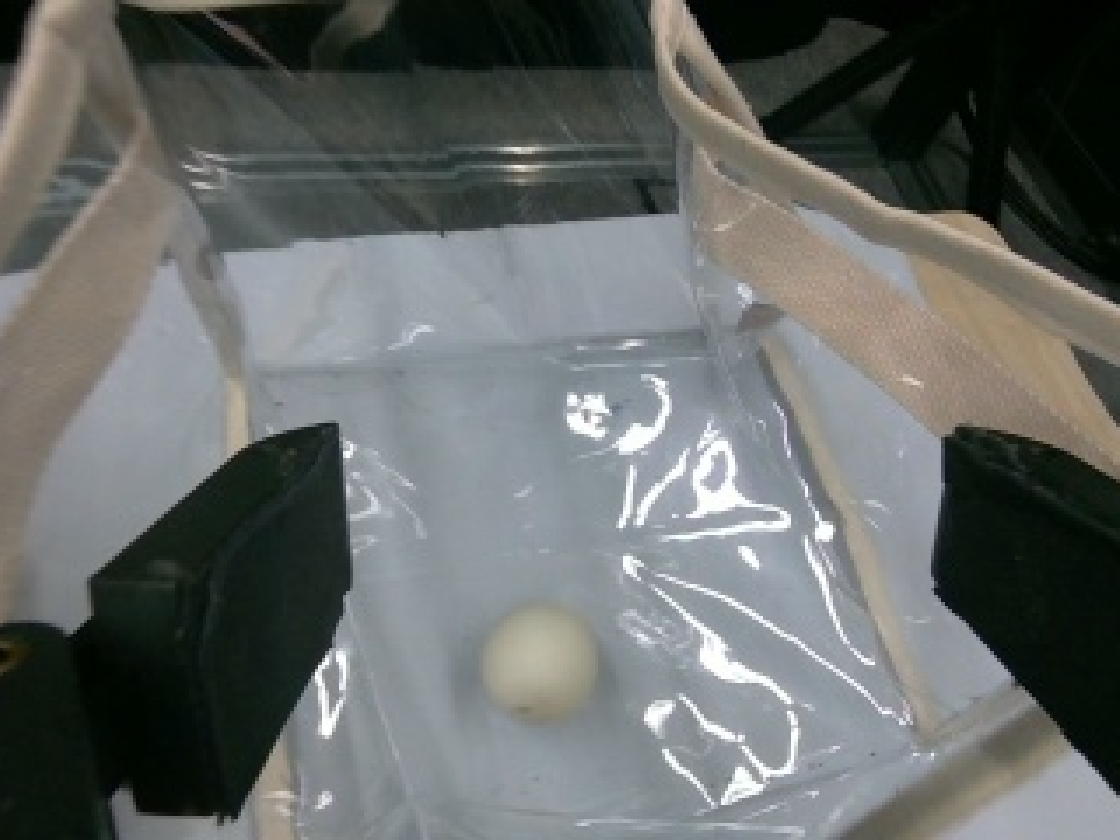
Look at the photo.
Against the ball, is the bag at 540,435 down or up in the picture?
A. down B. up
B
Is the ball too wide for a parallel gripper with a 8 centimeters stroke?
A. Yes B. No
B
